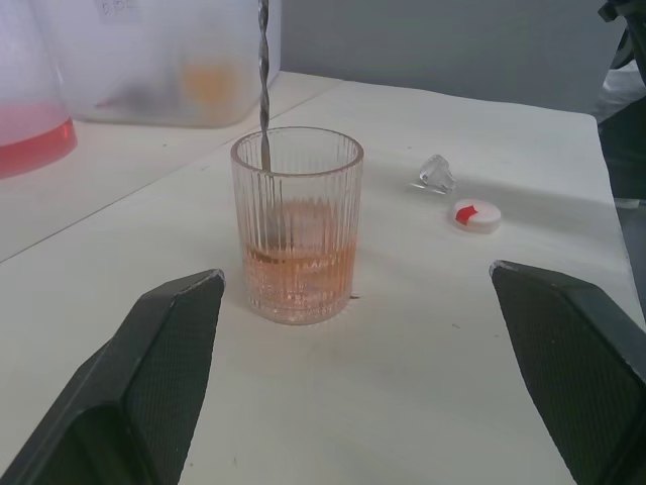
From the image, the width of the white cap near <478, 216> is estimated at 3.8 cm.
